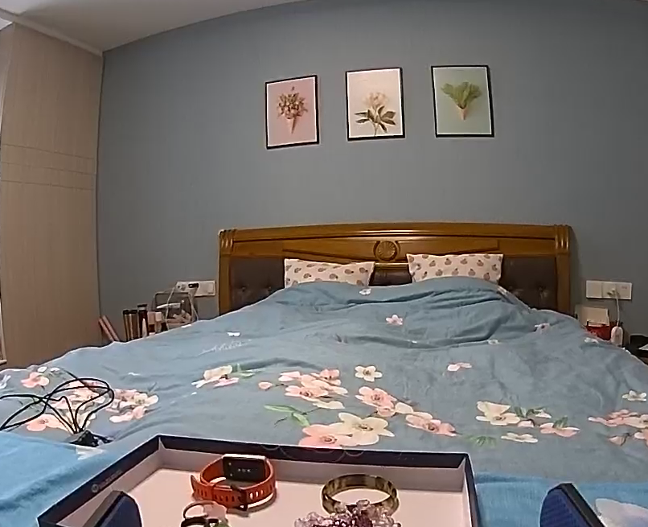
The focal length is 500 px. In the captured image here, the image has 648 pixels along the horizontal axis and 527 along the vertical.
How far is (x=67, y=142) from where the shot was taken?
8.807ft

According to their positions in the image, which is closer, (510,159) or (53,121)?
(510,159)

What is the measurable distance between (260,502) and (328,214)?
224.2 cm

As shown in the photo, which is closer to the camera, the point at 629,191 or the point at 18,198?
the point at 629,191

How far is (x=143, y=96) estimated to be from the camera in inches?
112.82

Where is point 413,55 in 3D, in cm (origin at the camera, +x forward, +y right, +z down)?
(242.6, 45.5, -111.7)

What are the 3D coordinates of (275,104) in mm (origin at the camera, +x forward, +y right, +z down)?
(2632, -267, -888)

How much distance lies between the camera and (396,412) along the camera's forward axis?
79.4 centimetres

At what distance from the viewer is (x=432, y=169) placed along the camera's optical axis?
2411mm

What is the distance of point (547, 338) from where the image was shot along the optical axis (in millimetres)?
1495

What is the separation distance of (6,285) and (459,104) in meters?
2.509

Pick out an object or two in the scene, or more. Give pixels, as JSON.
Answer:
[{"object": "rubbery orange watch", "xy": [235, 481]}]

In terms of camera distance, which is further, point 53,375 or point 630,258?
point 630,258

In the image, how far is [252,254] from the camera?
8.459 feet

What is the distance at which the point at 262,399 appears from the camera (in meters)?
0.755

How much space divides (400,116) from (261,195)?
2.777 feet

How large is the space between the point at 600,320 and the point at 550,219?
56.4 centimetres

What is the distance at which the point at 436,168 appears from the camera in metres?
2.409
